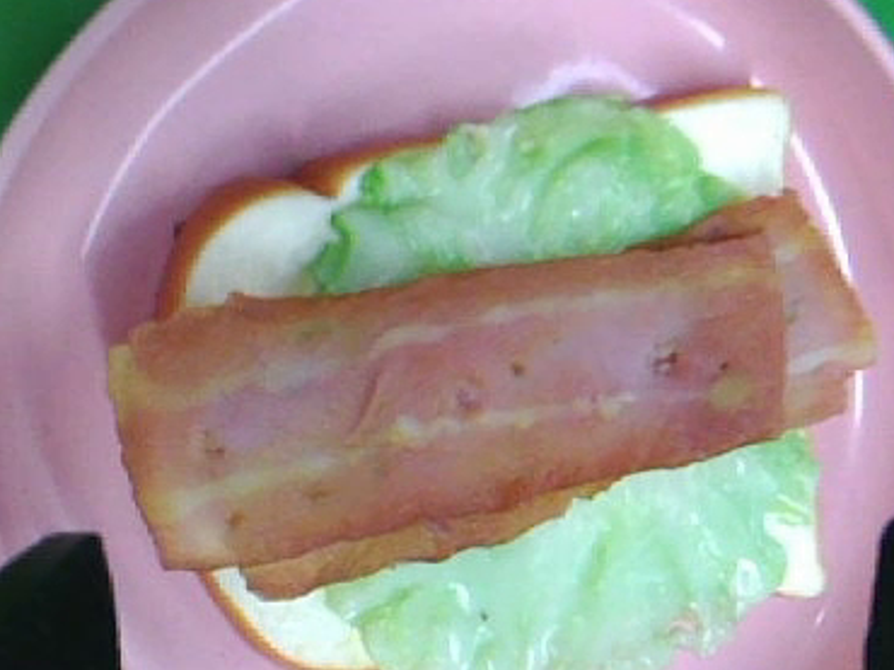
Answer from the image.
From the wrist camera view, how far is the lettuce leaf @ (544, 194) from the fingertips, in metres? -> 0.114 metres
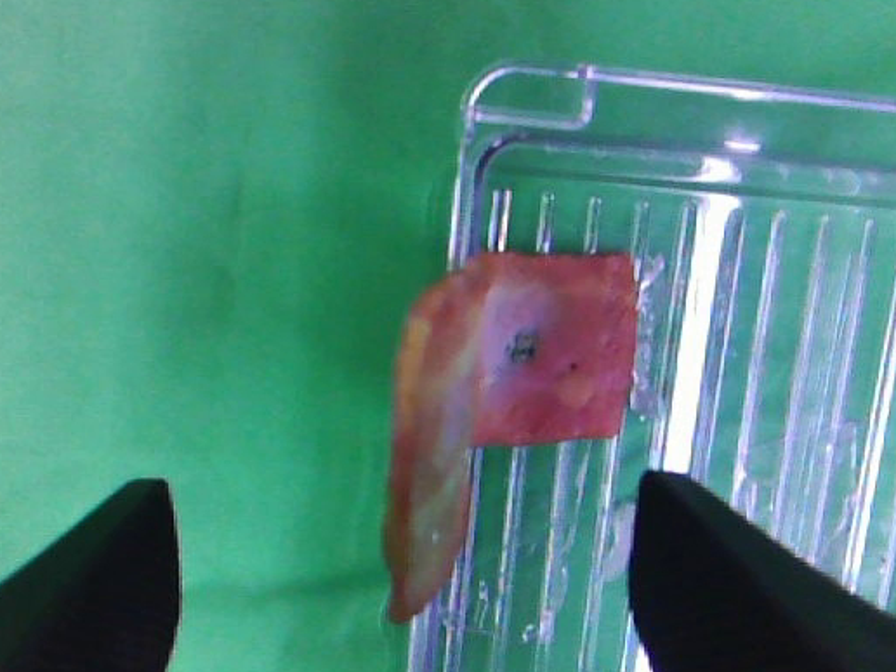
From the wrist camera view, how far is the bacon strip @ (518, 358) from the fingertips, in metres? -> 0.080 metres
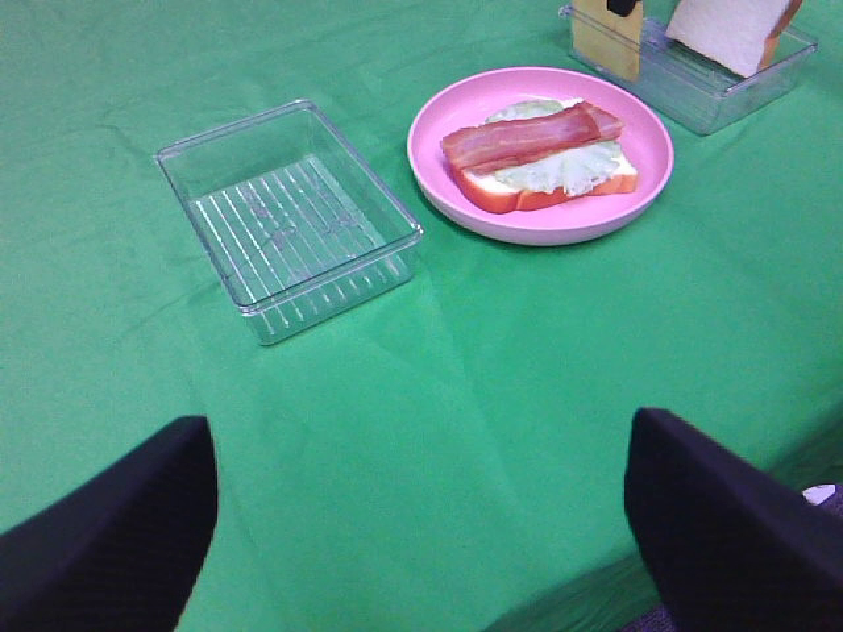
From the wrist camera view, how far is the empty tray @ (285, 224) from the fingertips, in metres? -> 0.417 metres
